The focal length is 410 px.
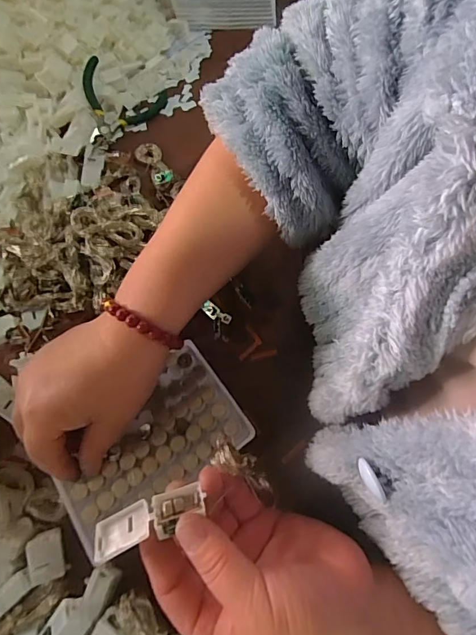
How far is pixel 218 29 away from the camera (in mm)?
509

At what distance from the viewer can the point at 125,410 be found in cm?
27.9

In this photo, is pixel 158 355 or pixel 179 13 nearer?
pixel 158 355

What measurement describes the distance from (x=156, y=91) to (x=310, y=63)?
1.016 feet

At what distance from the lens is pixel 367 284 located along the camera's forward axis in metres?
0.234

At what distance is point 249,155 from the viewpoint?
0.831 ft

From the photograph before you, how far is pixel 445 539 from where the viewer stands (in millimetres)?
180

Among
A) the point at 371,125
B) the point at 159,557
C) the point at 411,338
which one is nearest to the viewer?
the point at 411,338

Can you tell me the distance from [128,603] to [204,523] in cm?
9.0

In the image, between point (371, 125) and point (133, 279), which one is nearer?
point (371, 125)

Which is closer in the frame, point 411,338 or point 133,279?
point 411,338

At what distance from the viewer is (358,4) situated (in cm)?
20.3

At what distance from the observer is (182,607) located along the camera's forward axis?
240 mm

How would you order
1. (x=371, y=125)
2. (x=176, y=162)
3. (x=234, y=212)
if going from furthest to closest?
(x=176, y=162) → (x=234, y=212) → (x=371, y=125)

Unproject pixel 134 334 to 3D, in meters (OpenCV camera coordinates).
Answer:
(-0.062, 0.008, 0.269)

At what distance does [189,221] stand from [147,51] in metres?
0.340

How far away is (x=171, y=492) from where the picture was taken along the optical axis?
0.243 meters

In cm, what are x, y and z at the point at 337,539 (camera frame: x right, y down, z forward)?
(5.9, 12.4, 24.8)

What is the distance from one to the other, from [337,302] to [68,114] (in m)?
0.360

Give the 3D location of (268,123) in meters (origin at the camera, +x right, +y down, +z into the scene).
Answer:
(0.019, -0.121, 0.239)

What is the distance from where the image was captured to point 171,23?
499 millimetres

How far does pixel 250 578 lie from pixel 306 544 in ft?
0.155

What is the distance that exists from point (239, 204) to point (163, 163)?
190mm
